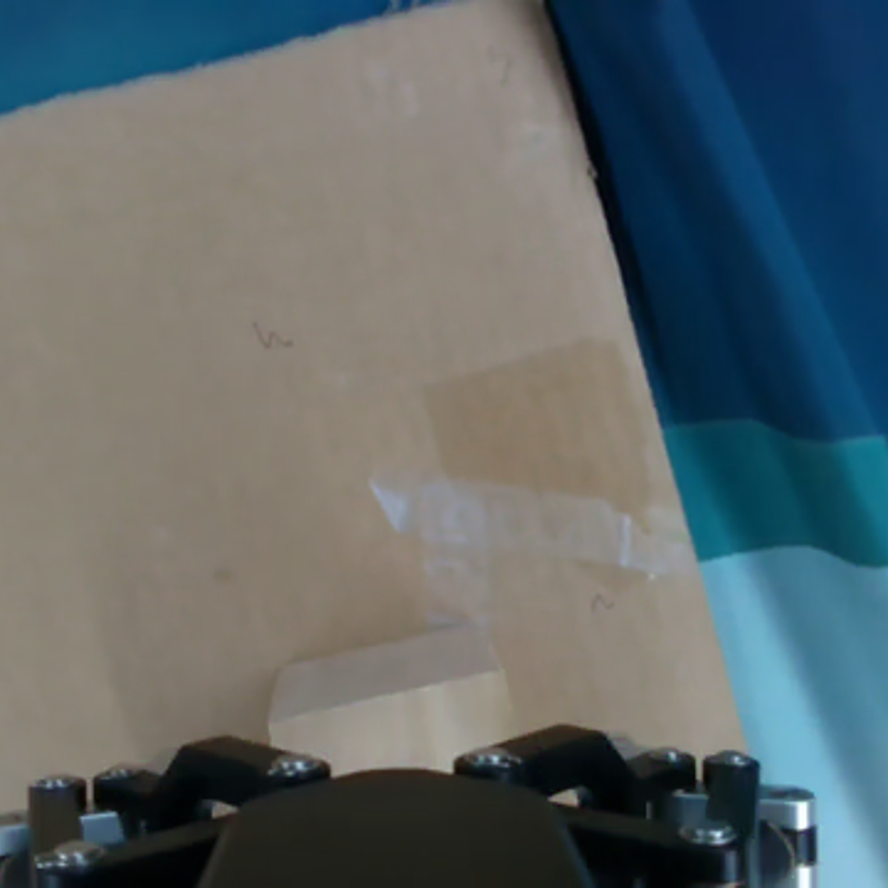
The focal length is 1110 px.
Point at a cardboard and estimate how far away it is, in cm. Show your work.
Position in the image: (30, 371)
Opposite edges: (46, 104), (162, 747)
Size in the image = √((162 − 46)² + (747 − 104)²) = 653 px
Actual size ≈ 19.2 cm
Distance from the camera = focal length × actual size / size in the image = 1110 × 19.2 / 653 = 32.6 cm
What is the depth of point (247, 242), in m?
0.327
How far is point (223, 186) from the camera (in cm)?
32.7
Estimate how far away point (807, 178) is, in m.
0.336
